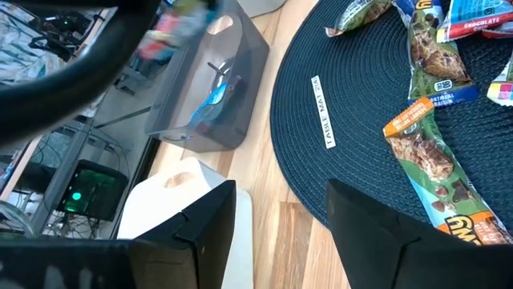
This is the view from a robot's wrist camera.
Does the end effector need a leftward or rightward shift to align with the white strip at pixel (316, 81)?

right

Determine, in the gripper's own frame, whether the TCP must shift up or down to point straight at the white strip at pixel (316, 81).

up

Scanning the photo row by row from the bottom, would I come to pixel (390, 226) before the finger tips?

yes

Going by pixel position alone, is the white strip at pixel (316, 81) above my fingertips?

yes

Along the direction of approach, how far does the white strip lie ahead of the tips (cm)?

about 21.3 centimeters

